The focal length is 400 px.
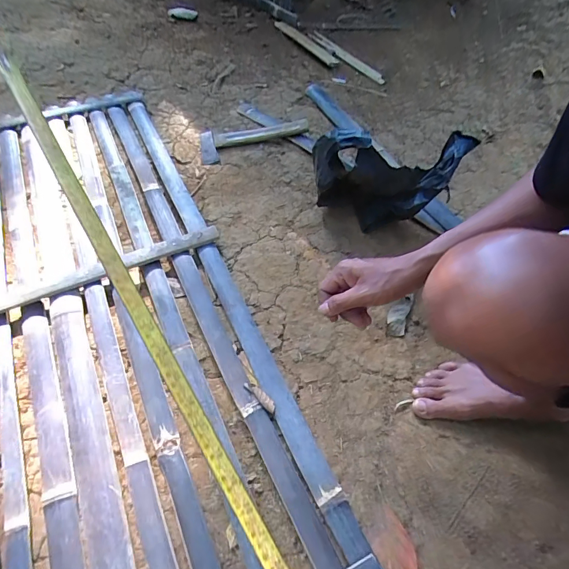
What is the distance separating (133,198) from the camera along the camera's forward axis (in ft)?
2.879

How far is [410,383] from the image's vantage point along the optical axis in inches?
25.76

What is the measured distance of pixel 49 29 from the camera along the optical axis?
4.489ft

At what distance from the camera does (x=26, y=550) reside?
0.524 meters

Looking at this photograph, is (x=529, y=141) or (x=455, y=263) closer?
(x=455, y=263)

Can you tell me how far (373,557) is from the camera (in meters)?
0.507

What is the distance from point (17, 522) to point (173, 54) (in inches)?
48.17

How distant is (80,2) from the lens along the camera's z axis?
148.1 centimetres

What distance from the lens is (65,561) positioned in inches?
20.28

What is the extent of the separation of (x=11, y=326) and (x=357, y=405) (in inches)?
24.24

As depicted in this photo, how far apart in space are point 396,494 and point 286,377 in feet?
0.760

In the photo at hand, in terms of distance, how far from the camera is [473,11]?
51.79 inches

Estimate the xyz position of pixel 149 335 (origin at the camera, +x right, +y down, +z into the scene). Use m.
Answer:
(-0.122, 0.046, 0.366)

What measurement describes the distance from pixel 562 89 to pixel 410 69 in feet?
1.284

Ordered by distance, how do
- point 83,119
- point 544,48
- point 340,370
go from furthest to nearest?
point 544,48
point 83,119
point 340,370

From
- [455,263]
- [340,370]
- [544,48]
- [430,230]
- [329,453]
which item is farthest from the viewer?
[544,48]

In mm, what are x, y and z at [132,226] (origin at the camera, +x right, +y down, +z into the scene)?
(-317, -121, 842)

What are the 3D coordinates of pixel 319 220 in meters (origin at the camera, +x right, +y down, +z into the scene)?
(0.073, -0.135, 0.847)

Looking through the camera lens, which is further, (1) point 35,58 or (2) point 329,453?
(1) point 35,58

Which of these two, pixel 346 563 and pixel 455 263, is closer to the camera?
pixel 455 263

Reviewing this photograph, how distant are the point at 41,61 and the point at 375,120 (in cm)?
103.8

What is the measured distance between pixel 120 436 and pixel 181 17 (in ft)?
4.421

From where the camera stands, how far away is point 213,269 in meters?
0.772
